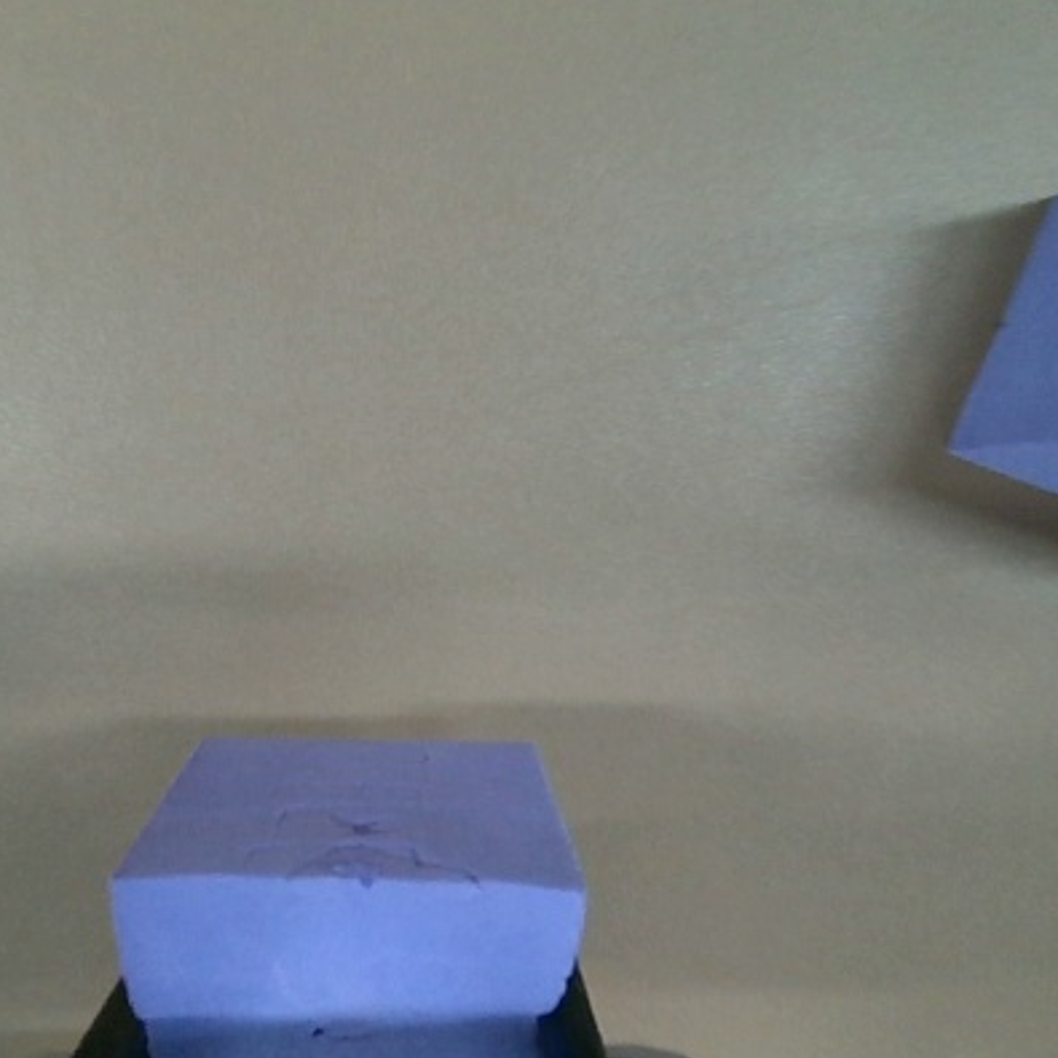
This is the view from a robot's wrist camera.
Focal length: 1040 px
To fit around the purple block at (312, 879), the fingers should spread 5.8 centimetres.
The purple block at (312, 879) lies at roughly 12.7 centimetres from the camera.
